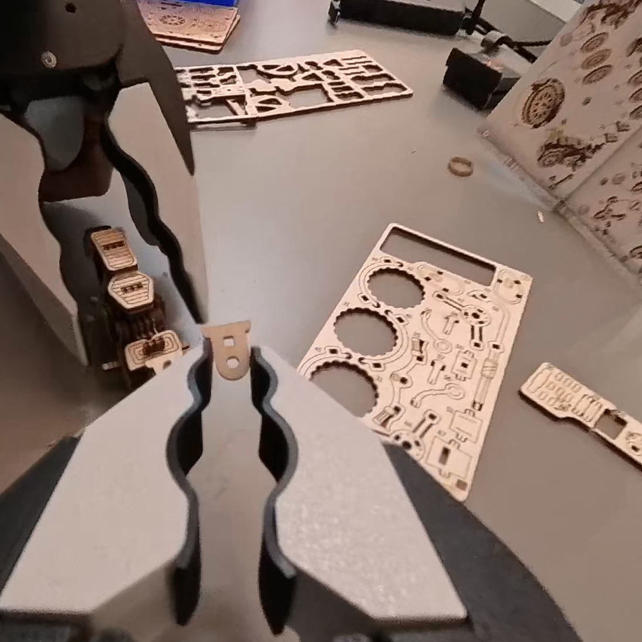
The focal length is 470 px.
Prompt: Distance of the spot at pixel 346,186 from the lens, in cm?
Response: 35.5cm

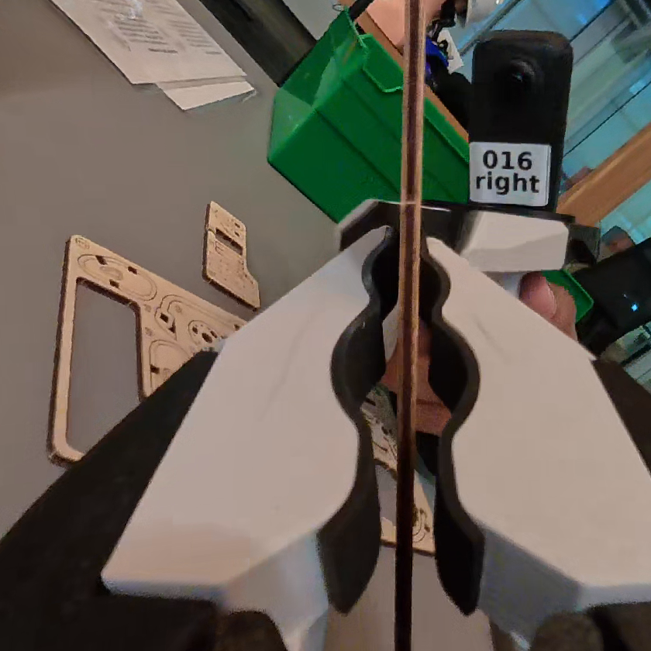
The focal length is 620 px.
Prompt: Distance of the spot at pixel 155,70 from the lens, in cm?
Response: 38.9cm

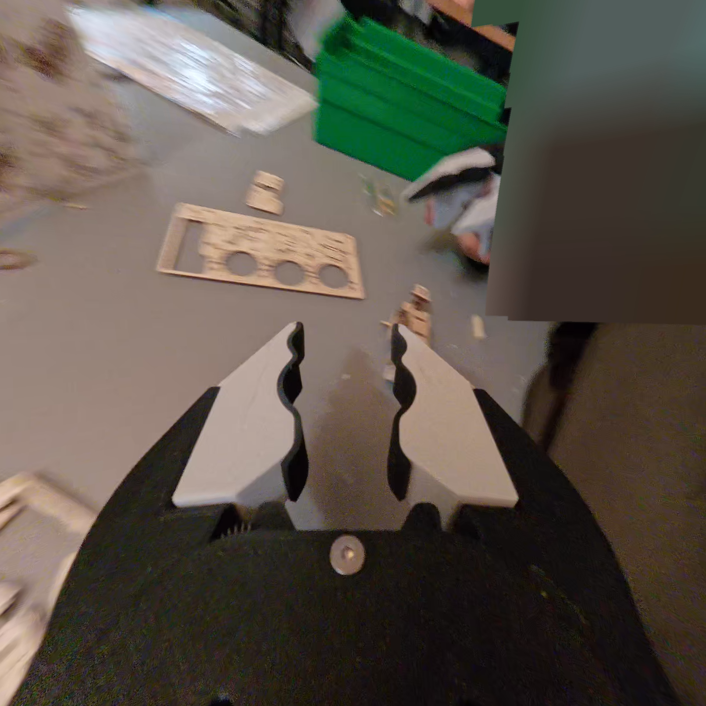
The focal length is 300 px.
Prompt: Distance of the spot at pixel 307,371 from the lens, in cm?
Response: 22.4cm

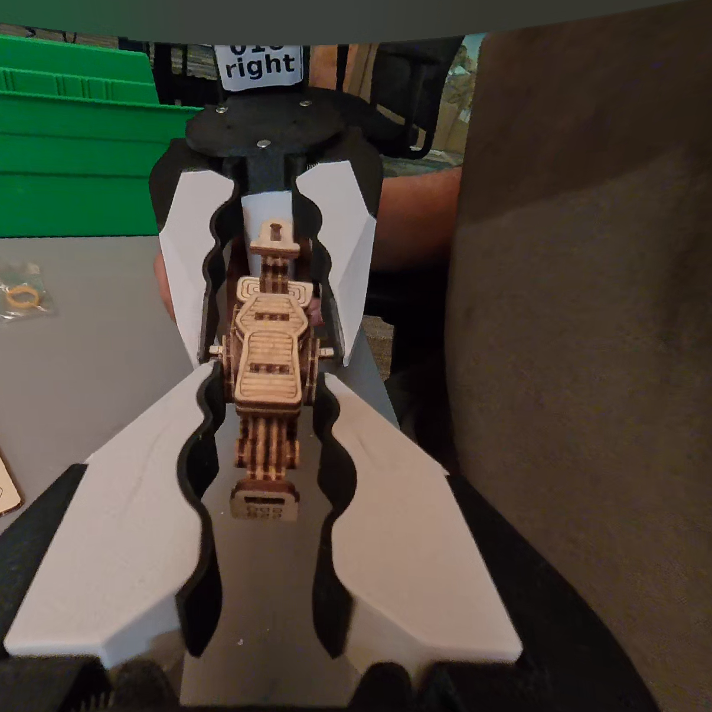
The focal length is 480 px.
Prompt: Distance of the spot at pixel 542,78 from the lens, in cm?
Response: 23.9cm

